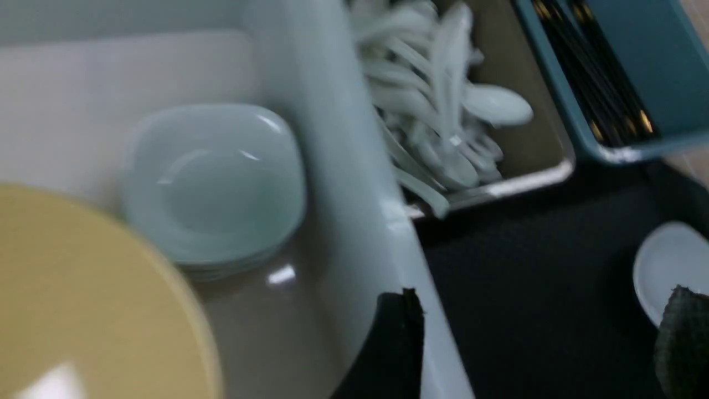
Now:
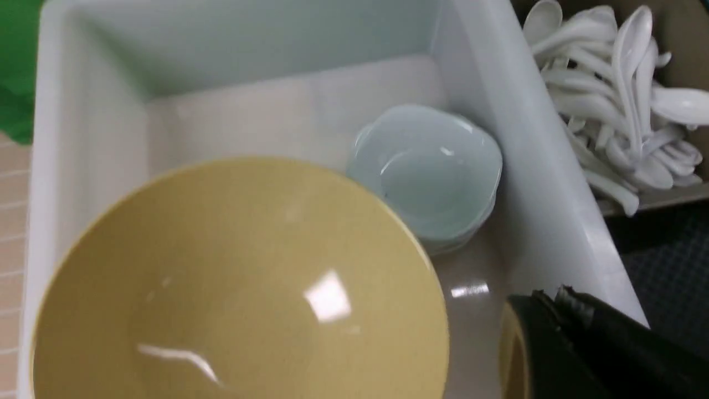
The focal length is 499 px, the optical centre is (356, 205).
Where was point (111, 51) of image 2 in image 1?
out of view
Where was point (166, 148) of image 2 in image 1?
out of view
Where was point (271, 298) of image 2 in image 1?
out of view
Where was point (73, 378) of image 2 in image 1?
out of view
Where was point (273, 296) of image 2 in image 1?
out of view
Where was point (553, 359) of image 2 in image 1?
on the gripper
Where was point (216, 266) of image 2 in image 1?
out of view
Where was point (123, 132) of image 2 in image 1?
out of view
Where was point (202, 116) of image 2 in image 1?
out of view
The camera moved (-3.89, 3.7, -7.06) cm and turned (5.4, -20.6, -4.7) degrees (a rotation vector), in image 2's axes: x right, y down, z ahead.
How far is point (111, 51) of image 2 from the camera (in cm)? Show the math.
Match in image 1: out of view, so can't triangulate
Depth ≈ 49.9 cm
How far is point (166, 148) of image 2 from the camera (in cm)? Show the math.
Match in image 1: out of view, so can't triangulate
Depth ≈ 55.3 cm
